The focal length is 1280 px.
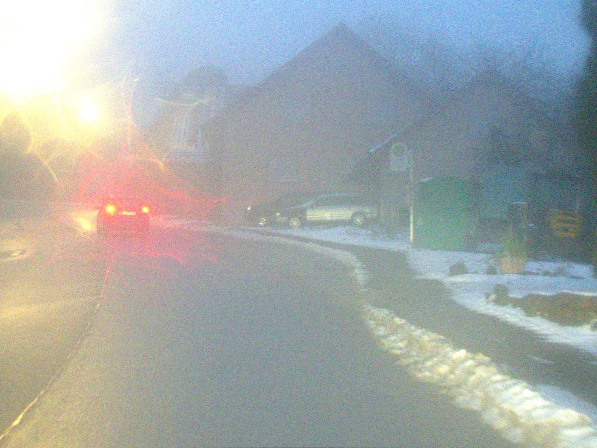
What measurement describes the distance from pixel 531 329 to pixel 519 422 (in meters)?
6.52

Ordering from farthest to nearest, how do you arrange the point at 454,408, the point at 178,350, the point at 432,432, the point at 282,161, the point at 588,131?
the point at 282,161, the point at 588,131, the point at 178,350, the point at 454,408, the point at 432,432

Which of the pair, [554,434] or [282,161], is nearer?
[554,434]

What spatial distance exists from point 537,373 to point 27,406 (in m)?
4.46

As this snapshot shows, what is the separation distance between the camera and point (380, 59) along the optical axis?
59368 mm

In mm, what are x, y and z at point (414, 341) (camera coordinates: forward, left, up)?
(13410, -1212, -1221)

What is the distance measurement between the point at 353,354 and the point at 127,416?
4.24m

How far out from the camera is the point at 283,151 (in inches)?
2334

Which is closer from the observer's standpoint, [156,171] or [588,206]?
[588,206]

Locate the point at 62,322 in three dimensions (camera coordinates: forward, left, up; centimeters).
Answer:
(1599, 295, -122)

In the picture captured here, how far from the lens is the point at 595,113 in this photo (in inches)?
903

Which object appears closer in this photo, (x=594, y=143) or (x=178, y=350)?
(x=178, y=350)

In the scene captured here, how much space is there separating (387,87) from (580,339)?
46.4 m

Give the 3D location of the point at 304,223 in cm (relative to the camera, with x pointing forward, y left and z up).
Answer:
(5401, -26, 2)

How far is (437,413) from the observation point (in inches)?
370

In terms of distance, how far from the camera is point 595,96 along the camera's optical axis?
23040 millimetres

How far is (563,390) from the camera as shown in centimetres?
995

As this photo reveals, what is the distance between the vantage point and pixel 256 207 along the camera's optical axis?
187 feet

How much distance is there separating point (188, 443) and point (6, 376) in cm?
348

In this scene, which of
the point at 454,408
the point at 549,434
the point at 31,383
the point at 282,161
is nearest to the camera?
the point at 549,434

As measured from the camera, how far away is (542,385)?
379 inches

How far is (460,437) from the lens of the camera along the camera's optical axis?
8.48m

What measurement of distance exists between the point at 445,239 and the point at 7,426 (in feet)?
88.0
